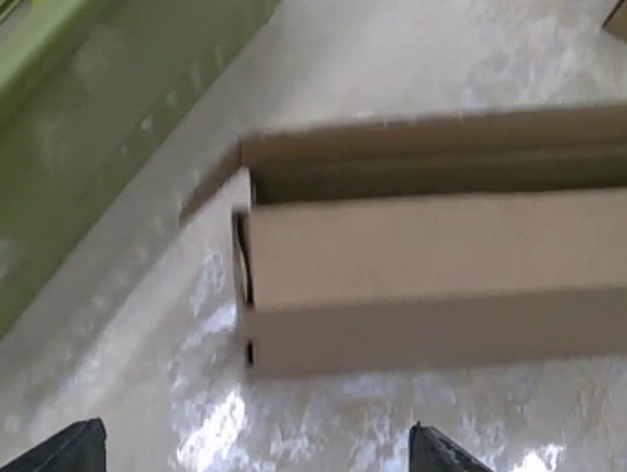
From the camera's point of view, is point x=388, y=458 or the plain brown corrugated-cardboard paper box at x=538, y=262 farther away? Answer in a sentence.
Between the plain brown corrugated-cardboard paper box at x=538, y=262 and point x=388, y=458, the greater distance from the camera belongs to point x=388, y=458.
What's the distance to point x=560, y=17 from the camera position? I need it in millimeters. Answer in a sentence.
Point x=560, y=17 has a depth from the camera of 409 mm.
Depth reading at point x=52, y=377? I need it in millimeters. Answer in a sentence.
The z-distance from the camera to point x=52, y=377 is 313 mm.
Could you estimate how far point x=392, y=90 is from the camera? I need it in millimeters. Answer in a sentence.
The range from the camera to point x=392, y=90 is 382 mm.
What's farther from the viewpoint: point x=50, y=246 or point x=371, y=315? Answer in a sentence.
Between point x=50, y=246 and point x=371, y=315, the object deeper in the scene is point x=50, y=246.
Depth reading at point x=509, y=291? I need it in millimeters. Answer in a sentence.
From the lens, point x=509, y=291 is about 203 mm away.
